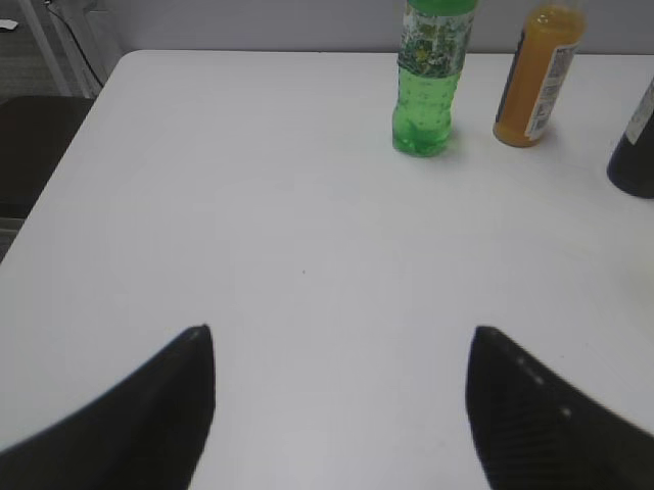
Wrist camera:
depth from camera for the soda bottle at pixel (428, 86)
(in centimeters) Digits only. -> 42.9
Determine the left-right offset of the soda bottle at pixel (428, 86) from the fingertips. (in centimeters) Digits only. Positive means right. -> 8.2
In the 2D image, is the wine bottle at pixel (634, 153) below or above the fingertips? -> above
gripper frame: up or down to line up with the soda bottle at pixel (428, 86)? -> up
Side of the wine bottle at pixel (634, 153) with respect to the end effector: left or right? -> right
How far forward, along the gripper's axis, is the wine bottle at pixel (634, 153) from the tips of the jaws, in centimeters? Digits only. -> 33.4
